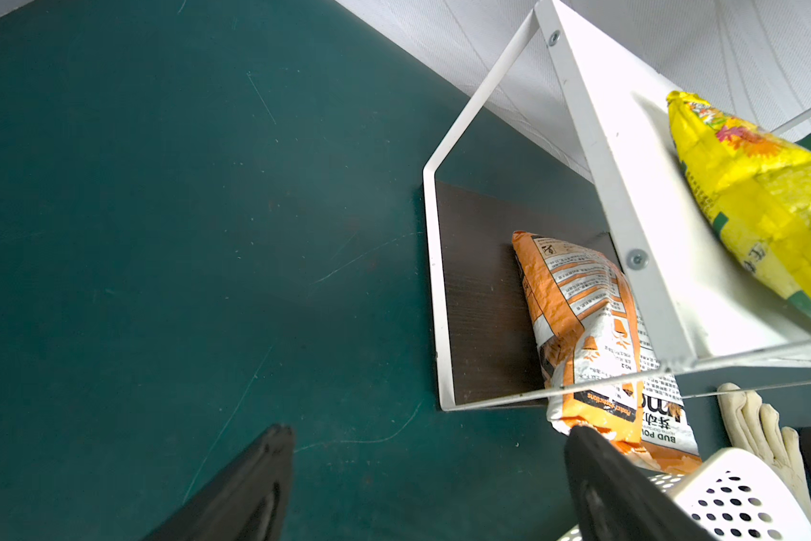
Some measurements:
the orange bag near (583,323) horizontal side vs hand = right
offset to the yellow bag near (771,203), gripper frame = right: 13.6 centimetres / up: 5.0 centimetres / forward: 6.2 centimetres
fingertips to the orange bag near (583,323) along approach axis = 14.1 centimetres
